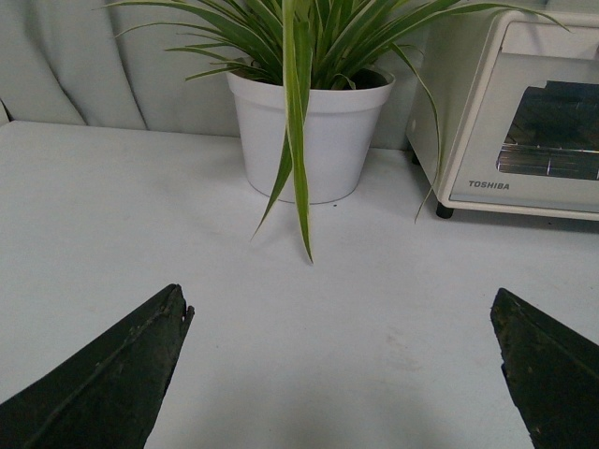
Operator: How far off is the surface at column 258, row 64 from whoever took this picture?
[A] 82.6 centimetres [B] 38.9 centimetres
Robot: B
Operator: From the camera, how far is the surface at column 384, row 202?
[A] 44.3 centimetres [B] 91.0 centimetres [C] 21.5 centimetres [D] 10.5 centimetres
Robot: A
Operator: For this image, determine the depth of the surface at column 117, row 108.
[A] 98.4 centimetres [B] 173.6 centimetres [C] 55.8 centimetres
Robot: C
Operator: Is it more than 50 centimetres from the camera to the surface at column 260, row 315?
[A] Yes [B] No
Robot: B
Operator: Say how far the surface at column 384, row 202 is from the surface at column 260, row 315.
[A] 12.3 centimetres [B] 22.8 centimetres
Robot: B
